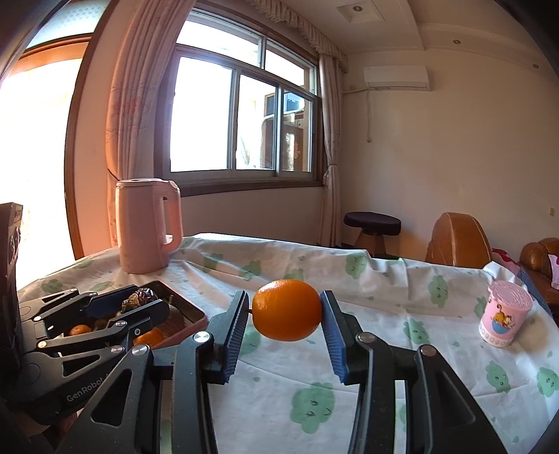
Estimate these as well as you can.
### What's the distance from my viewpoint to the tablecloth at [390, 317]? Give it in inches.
12.0 in.

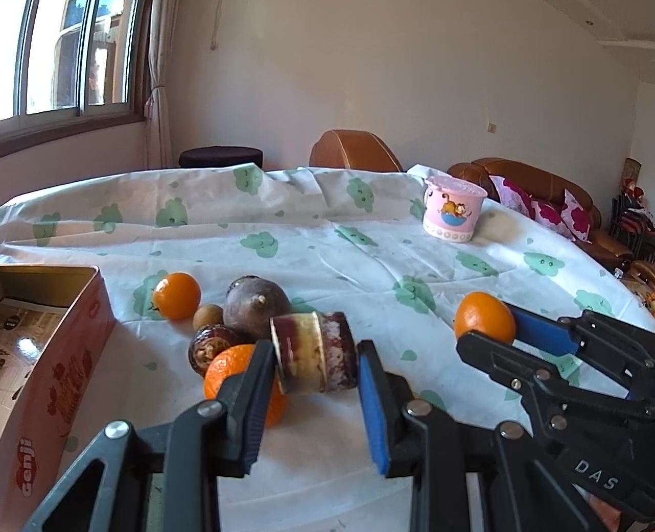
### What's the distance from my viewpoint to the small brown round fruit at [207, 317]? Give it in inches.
7.8 in.

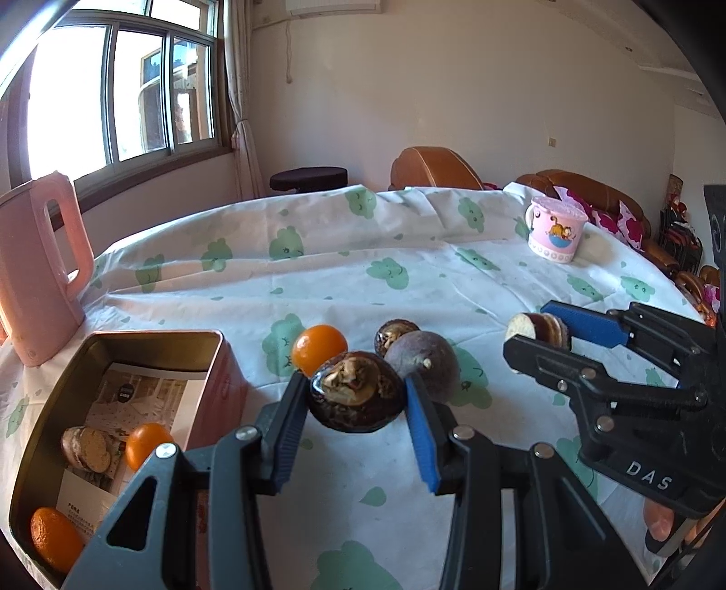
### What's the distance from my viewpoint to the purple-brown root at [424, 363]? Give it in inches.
5.6 in.

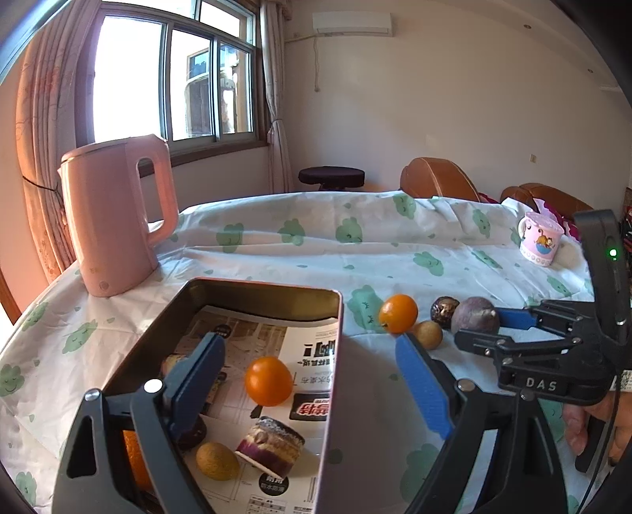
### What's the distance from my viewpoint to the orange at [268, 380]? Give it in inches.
5.7 in.

